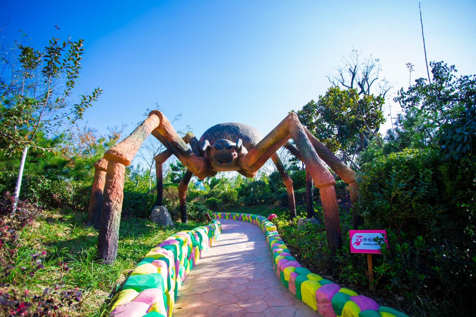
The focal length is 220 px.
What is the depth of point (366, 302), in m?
2.11
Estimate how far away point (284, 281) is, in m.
3.31
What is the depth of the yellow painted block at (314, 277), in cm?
285.5
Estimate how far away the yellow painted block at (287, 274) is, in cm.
320.1
